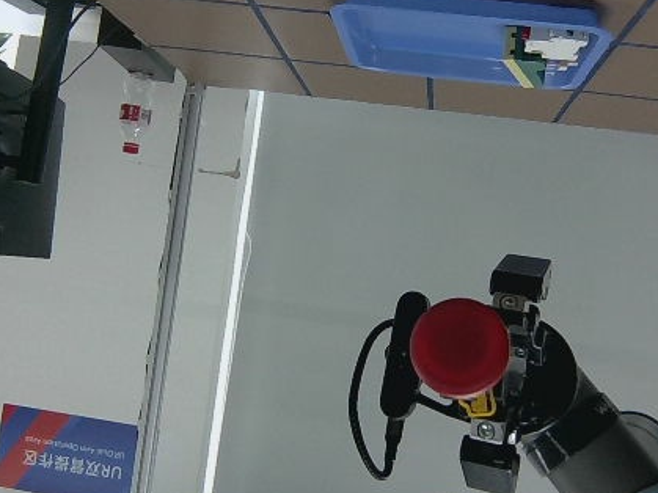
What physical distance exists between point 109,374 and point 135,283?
34.5 centimetres

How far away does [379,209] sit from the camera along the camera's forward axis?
252.4 centimetres

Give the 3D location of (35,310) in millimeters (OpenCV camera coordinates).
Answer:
(-1069, 233, 2735)

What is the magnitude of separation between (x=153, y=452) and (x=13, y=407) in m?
1.549

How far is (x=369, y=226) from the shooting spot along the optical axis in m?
2.529

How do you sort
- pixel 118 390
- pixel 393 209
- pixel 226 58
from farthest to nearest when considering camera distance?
pixel 118 390
pixel 393 209
pixel 226 58

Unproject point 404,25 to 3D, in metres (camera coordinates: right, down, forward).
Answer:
(0.100, -0.292, 0.965)

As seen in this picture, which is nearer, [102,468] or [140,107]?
[140,107]

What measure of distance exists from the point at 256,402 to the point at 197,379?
232 mm

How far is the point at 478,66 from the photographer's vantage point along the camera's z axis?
1.073 meters

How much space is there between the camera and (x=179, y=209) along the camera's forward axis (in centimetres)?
144.8

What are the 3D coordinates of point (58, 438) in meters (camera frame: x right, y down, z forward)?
(-0.981, 0.701, 2.718)

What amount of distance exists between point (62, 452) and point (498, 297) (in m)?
2.595

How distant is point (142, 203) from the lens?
2670mm

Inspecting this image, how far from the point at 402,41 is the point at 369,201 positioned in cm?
150.4

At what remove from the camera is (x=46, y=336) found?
8.950 feet

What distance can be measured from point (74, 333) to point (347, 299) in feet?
3.314

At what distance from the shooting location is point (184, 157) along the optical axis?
4.773 feet

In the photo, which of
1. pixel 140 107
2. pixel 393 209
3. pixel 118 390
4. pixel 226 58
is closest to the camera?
pixel 226 58

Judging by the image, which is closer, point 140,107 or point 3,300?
point 140,107

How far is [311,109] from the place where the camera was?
257.1 cm

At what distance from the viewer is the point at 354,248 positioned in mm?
2538

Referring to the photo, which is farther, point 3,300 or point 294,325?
point 3,300
